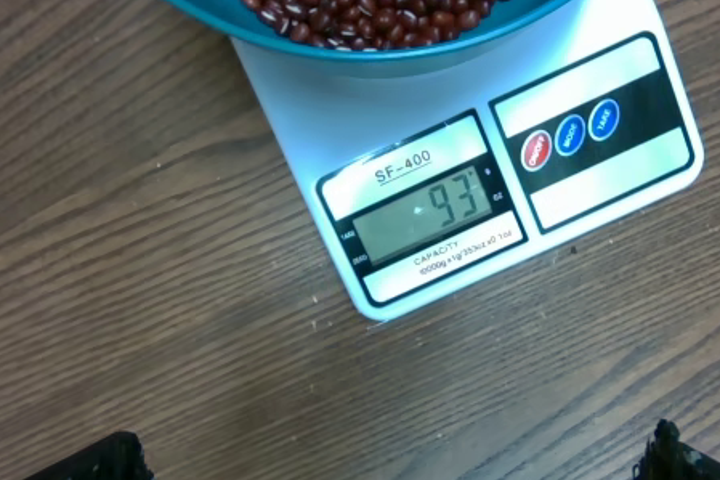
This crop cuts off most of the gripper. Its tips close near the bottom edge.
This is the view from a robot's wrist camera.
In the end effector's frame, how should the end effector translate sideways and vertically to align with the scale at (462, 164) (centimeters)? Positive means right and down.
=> [2.4, -2.3]
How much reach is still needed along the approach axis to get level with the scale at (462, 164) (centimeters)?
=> 13.0
